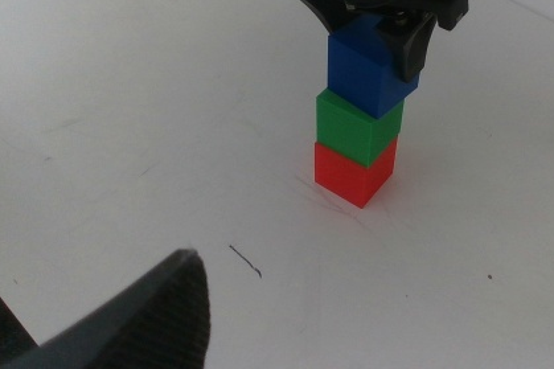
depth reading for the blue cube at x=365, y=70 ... 41 cm
